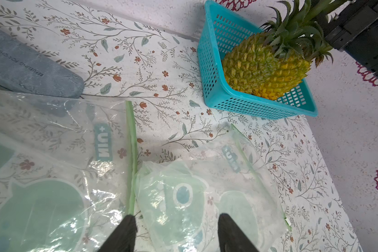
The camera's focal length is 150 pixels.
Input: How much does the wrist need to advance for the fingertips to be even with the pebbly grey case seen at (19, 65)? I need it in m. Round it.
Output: 0.18 m
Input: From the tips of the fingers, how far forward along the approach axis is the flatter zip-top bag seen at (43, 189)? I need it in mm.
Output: 94 mm
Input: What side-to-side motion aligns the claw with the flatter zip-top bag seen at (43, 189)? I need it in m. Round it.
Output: left by 0.19 m
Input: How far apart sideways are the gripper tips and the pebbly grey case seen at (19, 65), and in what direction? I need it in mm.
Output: left by 233 mm
